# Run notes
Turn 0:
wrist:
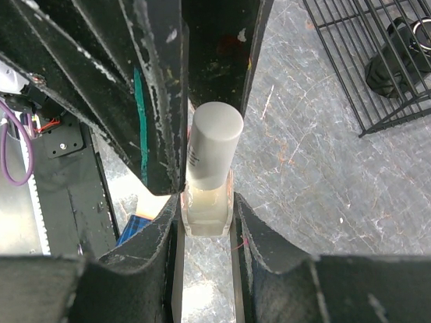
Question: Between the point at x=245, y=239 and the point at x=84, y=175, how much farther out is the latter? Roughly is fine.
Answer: Behind the point at x=245, y=239, at a greater camera distance, sits the point at x=84, y=175, by 425 mm.

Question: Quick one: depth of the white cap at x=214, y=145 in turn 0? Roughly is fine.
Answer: Along the camera's viewing axis, the white cap at x=214, y=145 in turn 0 is 90 mm out.

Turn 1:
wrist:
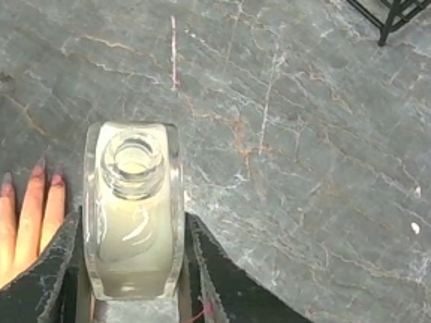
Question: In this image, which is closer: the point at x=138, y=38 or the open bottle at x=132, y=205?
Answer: For the point at x=138, y=38 versus the open bottle at x=132, y=205, closer to the camera is the open bottle at x=132, y=205.

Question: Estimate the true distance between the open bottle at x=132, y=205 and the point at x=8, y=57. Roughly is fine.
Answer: Between the open bottle at x=132, y=205 and the point at x=8, y=57, the distance is 439 mm.

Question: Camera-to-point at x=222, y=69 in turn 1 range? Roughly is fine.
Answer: The camera depth at the point at x=222, y=69 in turn 1 is 485 mm.

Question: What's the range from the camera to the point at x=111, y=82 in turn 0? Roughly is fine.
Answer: The camera is separated from the point at x=111, y=82 in turn 0 by 72 mm.

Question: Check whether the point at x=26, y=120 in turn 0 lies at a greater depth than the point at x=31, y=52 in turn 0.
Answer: Yes

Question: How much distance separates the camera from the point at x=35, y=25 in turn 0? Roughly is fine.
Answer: The estimated depth of the point at x=35, y=25 in turn 0 from the camera is 66 mm.

